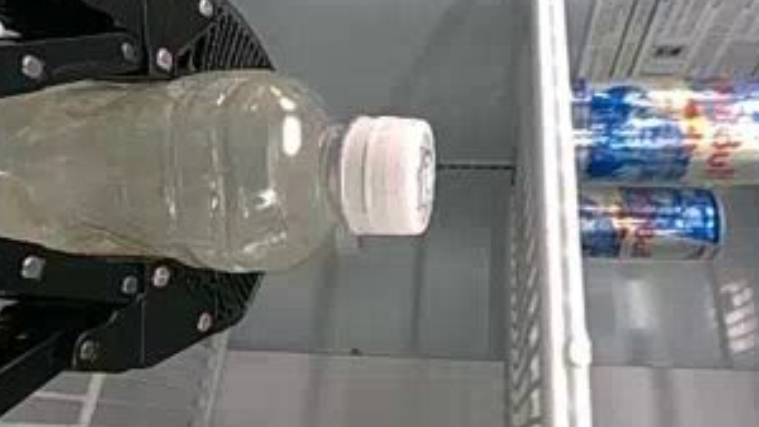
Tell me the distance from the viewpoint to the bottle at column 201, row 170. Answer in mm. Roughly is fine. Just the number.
128

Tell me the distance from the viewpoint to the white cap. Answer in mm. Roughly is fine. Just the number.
136

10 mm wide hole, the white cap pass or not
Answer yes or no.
no

